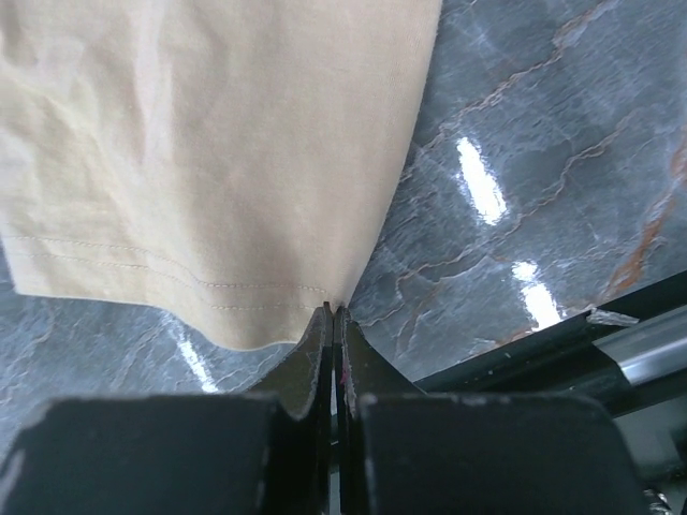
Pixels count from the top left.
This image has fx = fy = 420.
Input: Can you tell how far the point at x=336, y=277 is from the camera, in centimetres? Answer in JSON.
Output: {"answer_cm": 15.3}
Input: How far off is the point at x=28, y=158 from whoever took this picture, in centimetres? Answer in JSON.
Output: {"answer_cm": 15.6}
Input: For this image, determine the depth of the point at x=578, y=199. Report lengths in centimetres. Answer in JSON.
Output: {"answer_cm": 13.6}
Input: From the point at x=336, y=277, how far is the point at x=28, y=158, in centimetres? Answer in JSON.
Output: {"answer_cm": 12.4}
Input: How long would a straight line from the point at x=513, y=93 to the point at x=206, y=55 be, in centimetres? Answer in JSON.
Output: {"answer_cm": 10.0}
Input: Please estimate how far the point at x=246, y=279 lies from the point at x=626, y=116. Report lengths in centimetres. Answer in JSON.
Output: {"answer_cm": 13.6}
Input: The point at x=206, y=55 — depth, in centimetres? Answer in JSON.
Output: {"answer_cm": 13.8}
